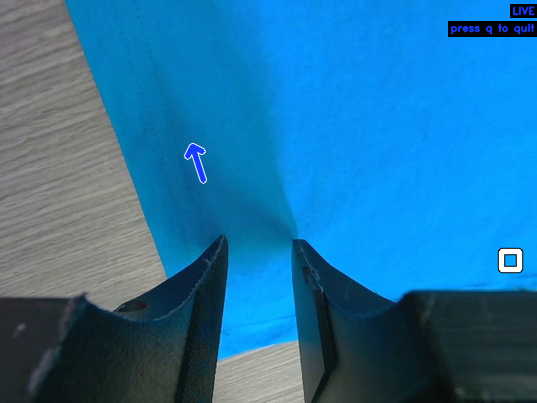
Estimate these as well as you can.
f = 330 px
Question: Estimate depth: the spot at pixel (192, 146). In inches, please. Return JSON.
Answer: {"answer_in": 5.1}

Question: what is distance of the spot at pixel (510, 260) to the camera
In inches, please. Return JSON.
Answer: {"answer_in": 7.4}

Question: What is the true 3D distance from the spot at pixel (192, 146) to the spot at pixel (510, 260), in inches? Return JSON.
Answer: {"answer_in": 7.4}

